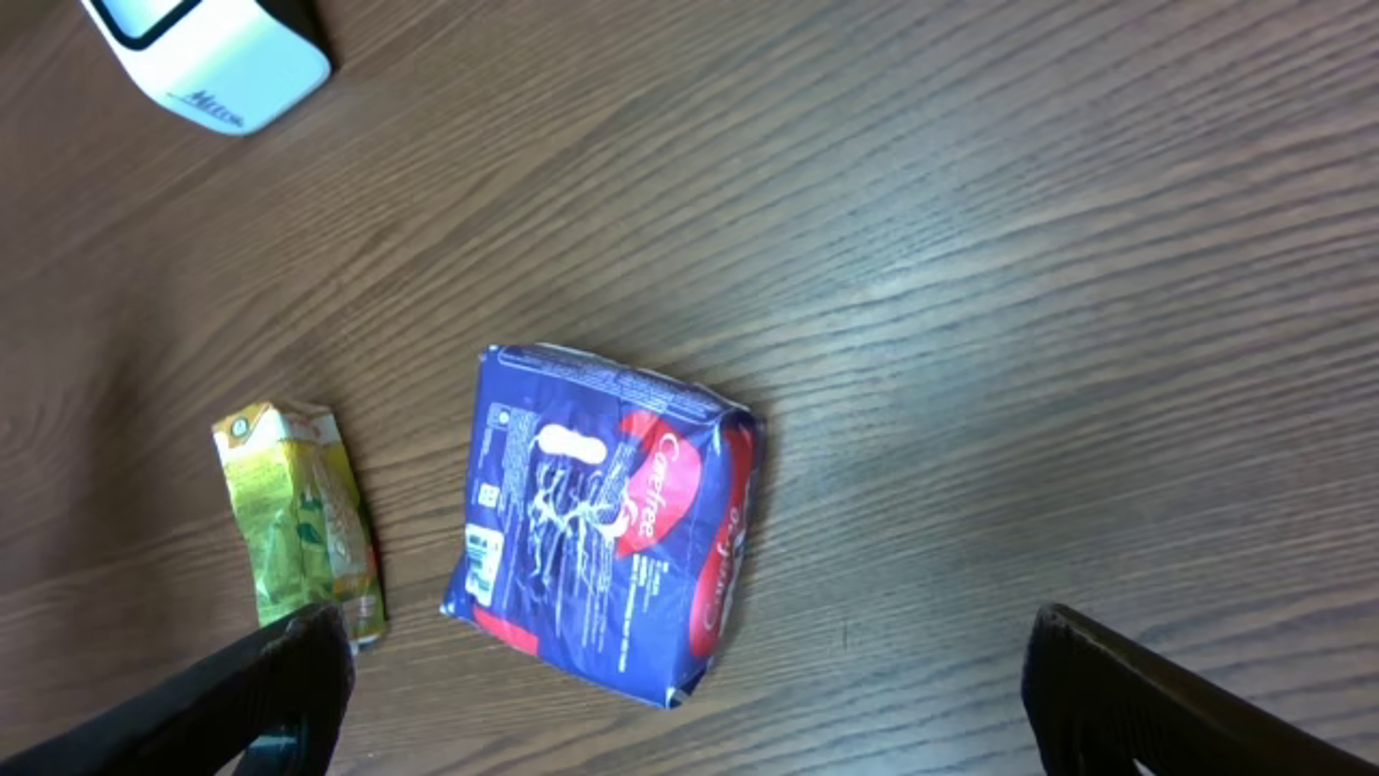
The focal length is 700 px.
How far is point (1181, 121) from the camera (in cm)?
26.1
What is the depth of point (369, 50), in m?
0.390
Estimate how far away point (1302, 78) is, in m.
0.249
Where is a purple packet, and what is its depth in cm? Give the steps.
Pixel: (615, 451)
Opposite edges: (559, 667), (633, 370)
Span in pixels = √((633 - 559)² + (667 - 370)²) = 306 px
Physical span ≈ 12.6 cm
Distance = focal length × physical span / span in pixels = 700 × 12.6 / 306 = 28.8 cm
